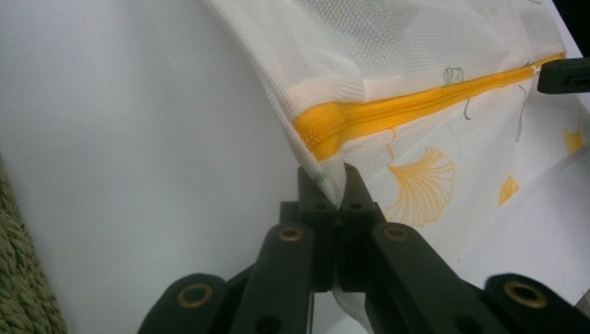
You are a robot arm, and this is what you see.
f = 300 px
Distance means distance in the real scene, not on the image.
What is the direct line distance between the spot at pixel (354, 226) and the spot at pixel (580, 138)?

About 36.7 centimetres

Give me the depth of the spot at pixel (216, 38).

About 17.7 centimetres

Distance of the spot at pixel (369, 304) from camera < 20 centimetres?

Yep

